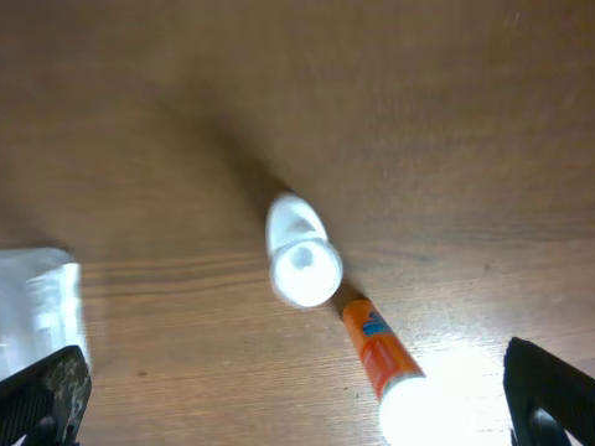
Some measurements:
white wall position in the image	no white wall visible
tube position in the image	(379,357)
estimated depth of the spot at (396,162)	31.3 cm
